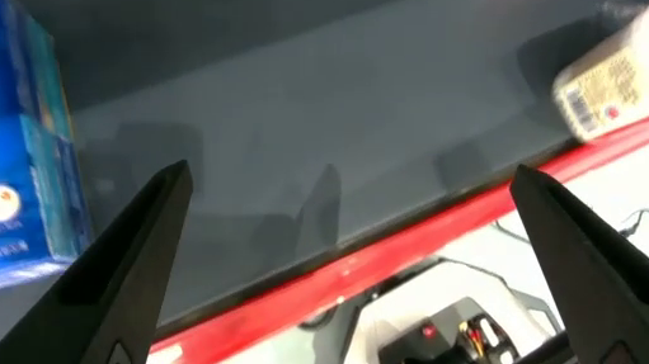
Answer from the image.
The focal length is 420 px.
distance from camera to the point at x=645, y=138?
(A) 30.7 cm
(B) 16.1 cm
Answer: A
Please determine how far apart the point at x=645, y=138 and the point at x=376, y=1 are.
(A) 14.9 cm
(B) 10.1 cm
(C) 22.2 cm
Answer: C
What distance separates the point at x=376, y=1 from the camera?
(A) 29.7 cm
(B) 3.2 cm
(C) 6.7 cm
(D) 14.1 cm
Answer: A
